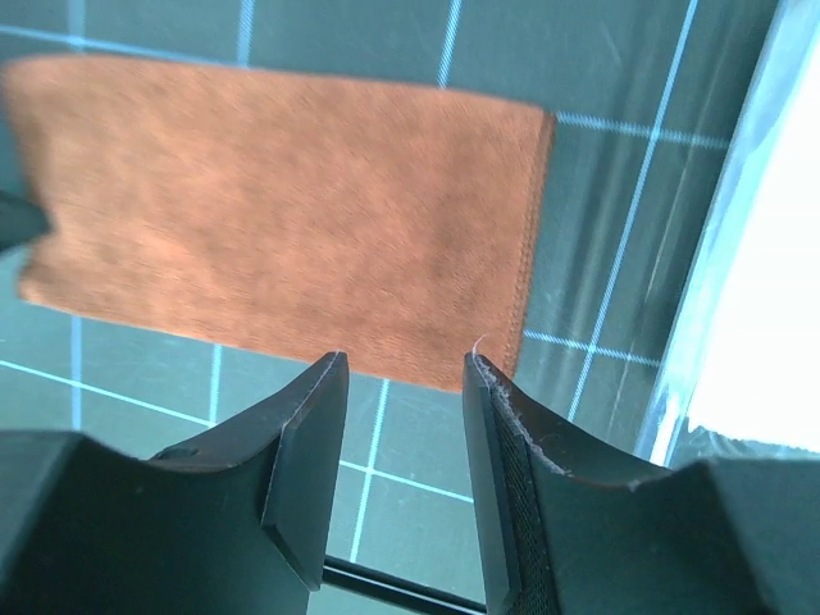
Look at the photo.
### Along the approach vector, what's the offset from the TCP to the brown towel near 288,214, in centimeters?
approx. 12.5 cm

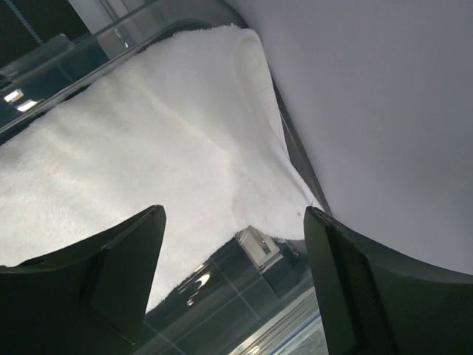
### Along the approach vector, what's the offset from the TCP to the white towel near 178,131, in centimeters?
approx. 9.0 cm

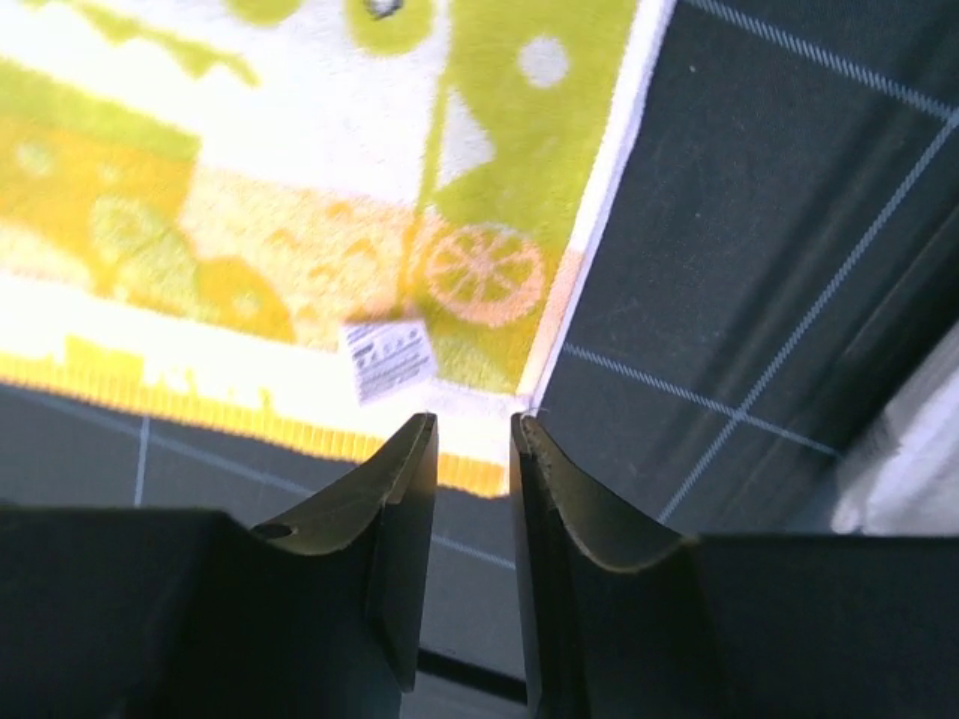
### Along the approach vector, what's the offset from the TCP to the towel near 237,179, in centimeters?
approx. 7.9 cm

